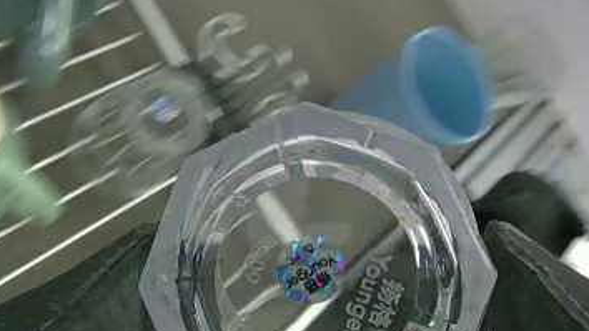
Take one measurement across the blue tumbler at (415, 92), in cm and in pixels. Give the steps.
Real size ≈ 7.6 cm
Endpoints: (389, 60), (457, 144)
Size in the image = √((457 - 389)² + (144 - 60)²) = 108 px
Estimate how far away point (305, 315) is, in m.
0.124
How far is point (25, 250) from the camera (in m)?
0.390
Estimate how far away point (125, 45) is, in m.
0.468
